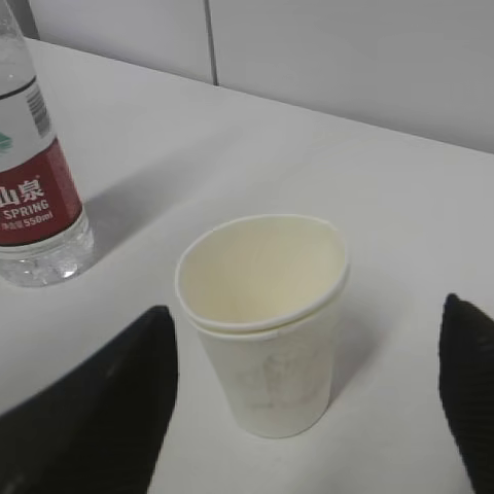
The cup has a width of 0.065m.
Between the bottle and the cup, the nearer to the camera turns out to be the cup.
